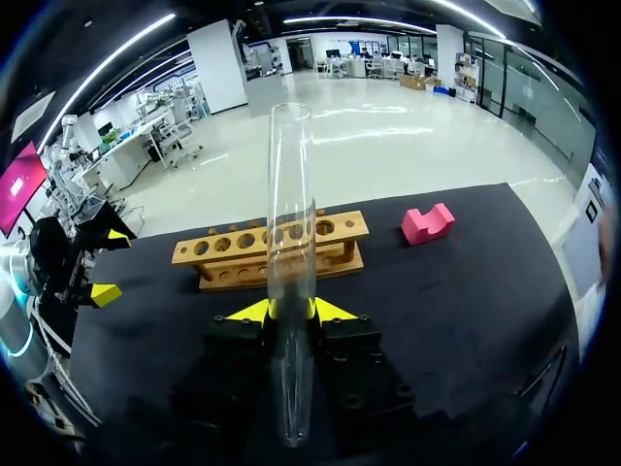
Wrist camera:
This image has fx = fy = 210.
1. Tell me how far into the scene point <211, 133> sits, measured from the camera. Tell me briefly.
About 3.19 m.
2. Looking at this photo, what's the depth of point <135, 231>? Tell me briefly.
Roughly 1.70 m from the viewpoint.
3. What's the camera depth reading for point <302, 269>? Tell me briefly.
Estimated at 0.09 m.
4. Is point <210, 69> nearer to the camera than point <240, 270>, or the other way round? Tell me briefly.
Should be point <240, 270>.
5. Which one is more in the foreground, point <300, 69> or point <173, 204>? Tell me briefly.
Point <173, 204>.
